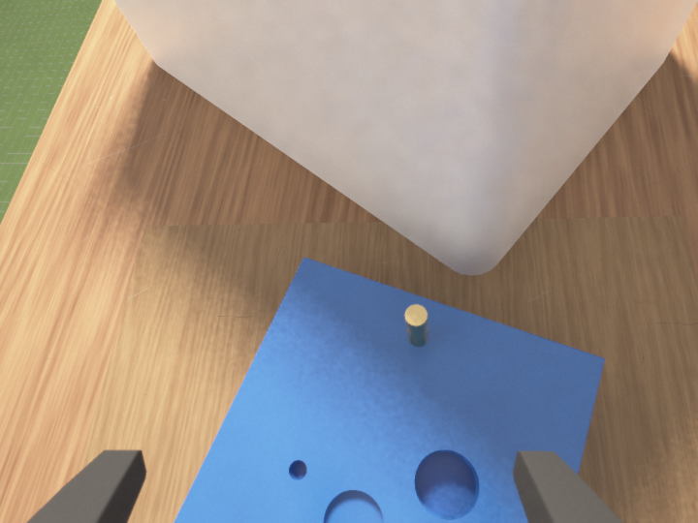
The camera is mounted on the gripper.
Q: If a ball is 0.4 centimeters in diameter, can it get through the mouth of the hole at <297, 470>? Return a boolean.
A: true
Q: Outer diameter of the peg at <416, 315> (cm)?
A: 0.8
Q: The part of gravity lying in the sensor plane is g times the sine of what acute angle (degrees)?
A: 26
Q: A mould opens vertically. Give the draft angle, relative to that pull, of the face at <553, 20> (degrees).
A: 0
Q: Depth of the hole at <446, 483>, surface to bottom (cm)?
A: 1.6
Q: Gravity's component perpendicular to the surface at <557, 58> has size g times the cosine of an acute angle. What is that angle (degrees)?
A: 90
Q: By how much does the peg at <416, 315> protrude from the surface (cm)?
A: 3.0
